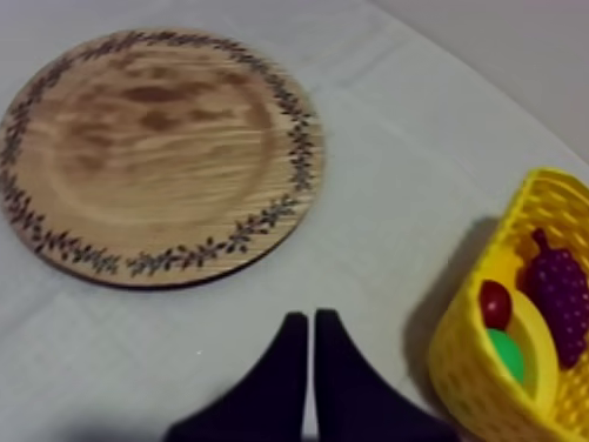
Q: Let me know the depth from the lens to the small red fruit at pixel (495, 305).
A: Around 332mm.
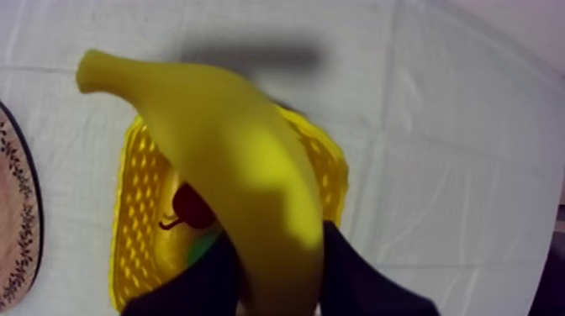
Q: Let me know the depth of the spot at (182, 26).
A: Around 311mm.
